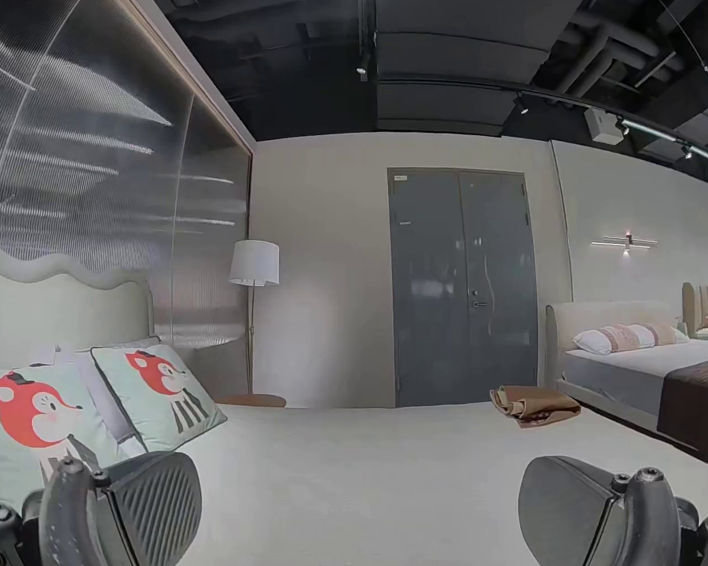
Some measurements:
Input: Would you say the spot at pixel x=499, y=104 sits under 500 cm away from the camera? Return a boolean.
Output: True
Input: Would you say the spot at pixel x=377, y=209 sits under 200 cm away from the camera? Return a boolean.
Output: False
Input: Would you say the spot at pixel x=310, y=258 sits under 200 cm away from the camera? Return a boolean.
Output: False
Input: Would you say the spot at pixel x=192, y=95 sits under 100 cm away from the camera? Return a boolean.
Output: False
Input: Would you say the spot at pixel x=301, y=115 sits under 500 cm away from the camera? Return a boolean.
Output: True
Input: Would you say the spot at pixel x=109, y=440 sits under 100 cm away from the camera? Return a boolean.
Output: True
